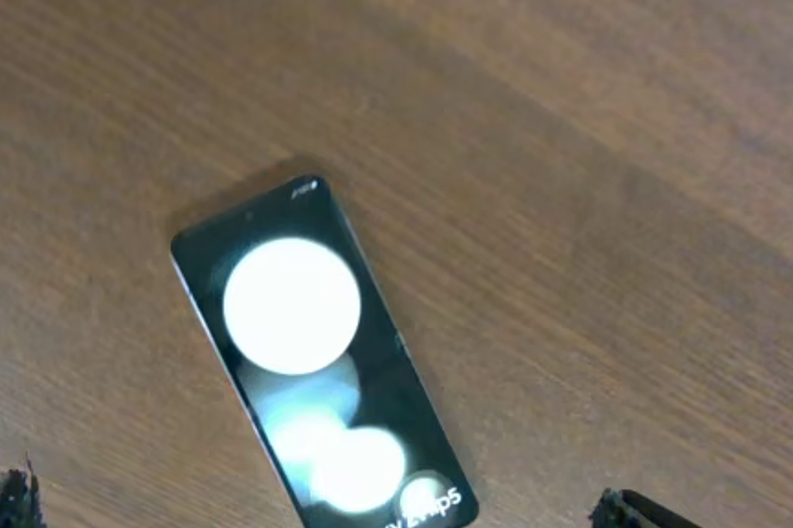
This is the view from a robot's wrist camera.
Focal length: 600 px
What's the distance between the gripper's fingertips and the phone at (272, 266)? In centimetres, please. The phone lies roughly 16 centimeters from the fingertips.
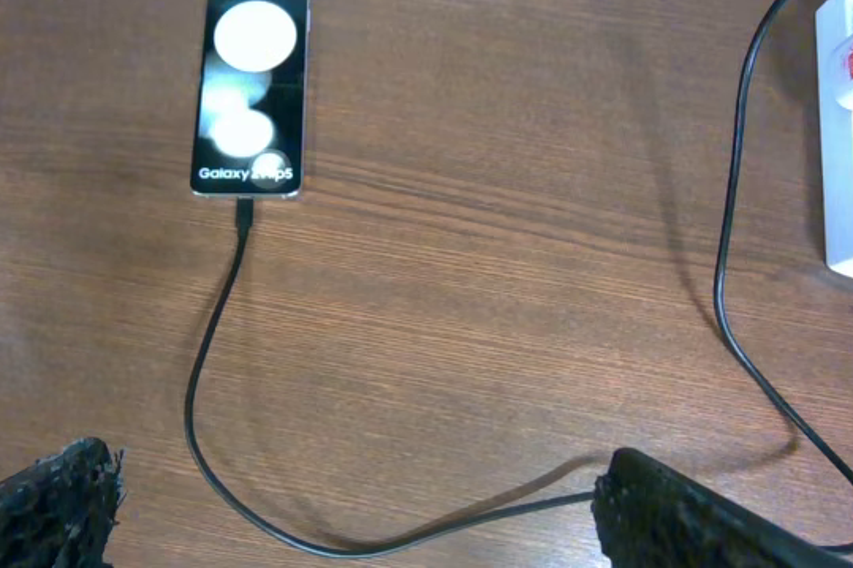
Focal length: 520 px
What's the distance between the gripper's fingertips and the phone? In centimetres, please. The phone lies roughly 29 centimeters from the fingertips.
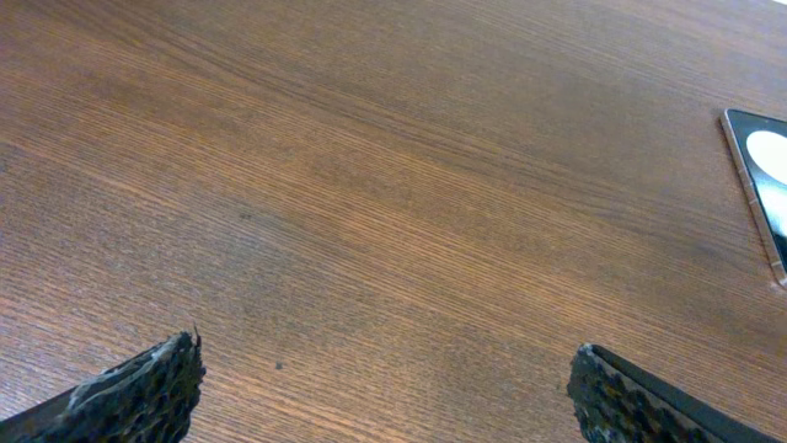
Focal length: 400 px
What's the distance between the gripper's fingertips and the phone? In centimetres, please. The phone lies roughly 40 centimeters from the fingertips.
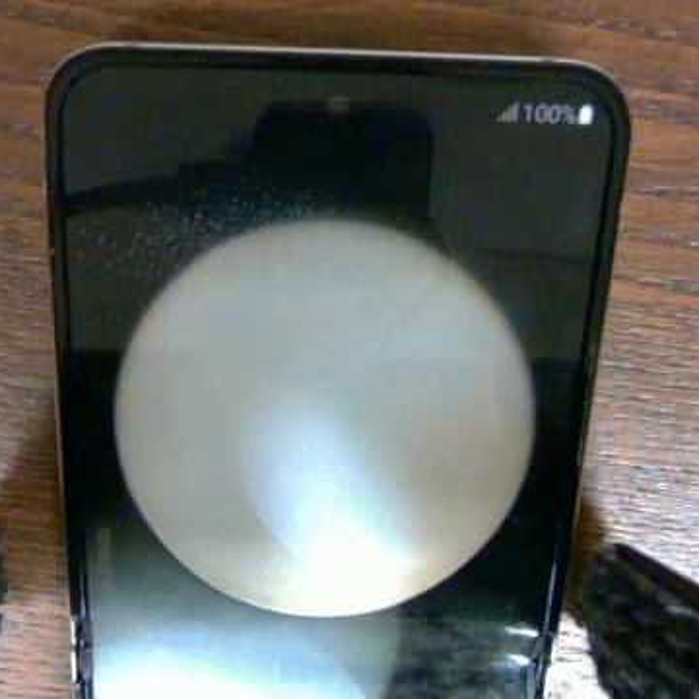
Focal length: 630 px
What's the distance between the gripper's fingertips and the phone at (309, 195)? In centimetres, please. The phone lies roughly 6 centimeters from the fingertips.
